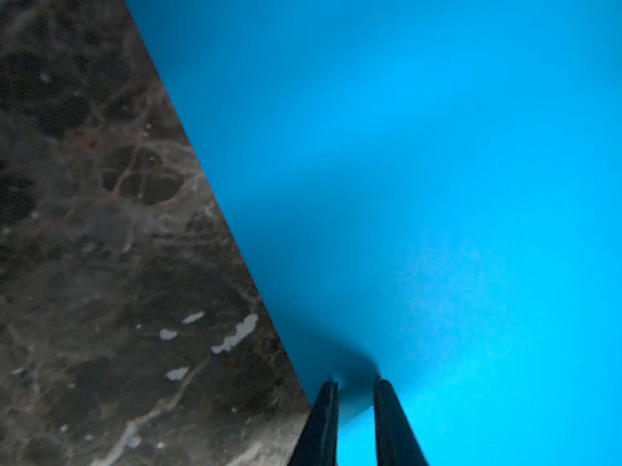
Moving straight along its axis, the tool tip reaches the level of the blue paper seen at column 479, row 170 after 2 centimeters.
The left/right gap between the gripper fingers and the blue paper seen at column 479, row 170 measures 4 centimeters right.
To point right at the blue paper seen at column 479, row 170, the image-frame shift for the gripper is up.
